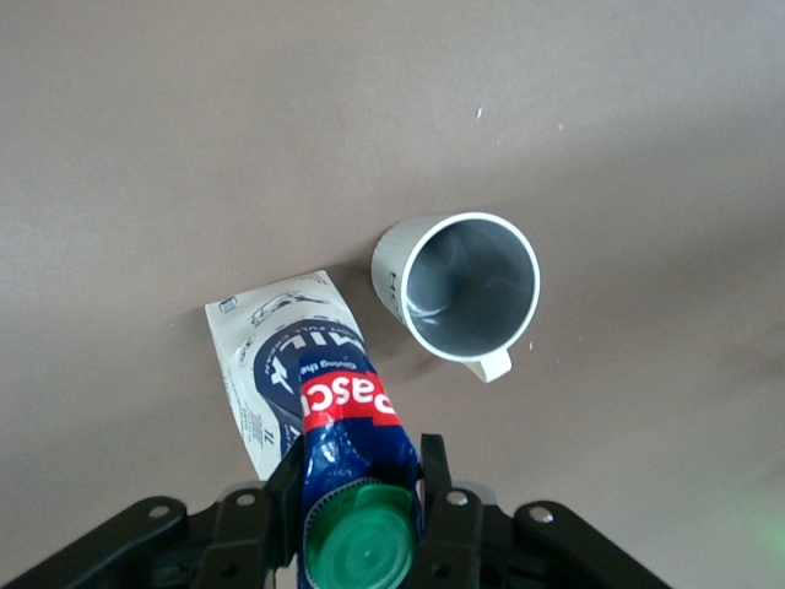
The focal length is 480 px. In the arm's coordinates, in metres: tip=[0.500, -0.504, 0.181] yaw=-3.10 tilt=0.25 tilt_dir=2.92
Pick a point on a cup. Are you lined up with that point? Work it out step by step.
Cup: pixel (456, 276)
Going straight down, the gripper lands at: (366, 479)
Error right in the picture ~ 0.102 m
Error up in the picture ~ 0.048 m
Picture right, in the arm's axes = (cos(yaw), sin(yaw)) = (cos(-3.10), sin(-3.10)) = (-0.999, -0.042)
Picture up, in the arm's axes = (-sin(yaw), cos(yaw)) = (0.042, -0.999)
Move = error right * picture right + error up * picture up = 0.102 * (-0.999, -0.042) + 0.048 * (0.042, -0.999) = (-0.100, -0.052) m
New position = tip + move = (0.500, -0.504) + (-0.100, -0.052) = (0.400, -0.556) m
Length of the move = sqrt((-0.100)**2 + (-0.052)**2) = 0.113 m
Lined up (within 0.02 m)? 0.113 >= 0.02, so no
